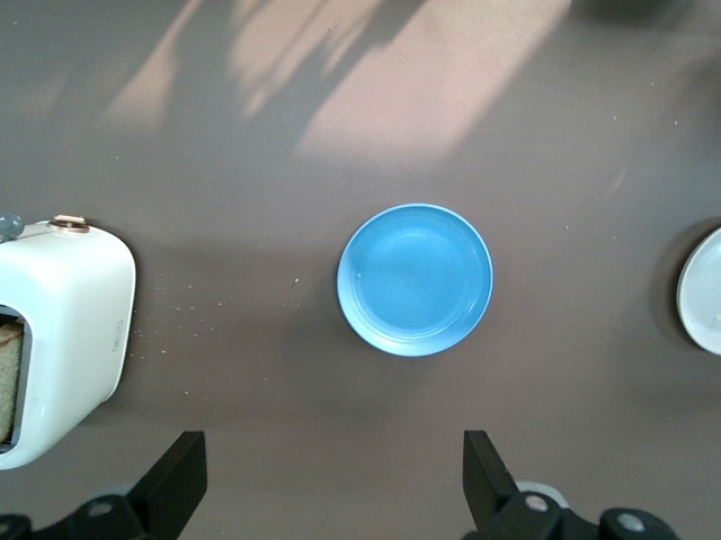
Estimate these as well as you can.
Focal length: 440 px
TCP correction for the toaster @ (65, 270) (meters; count left and up as positive): (0.269, 0.045)
TCP lateral offset to the blue plate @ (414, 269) (meters; use signs: + is left): -0.074
the blue plate distance along gripper axis (meters): 0.410
gripper advance to level with the toaster (meters): 0.244
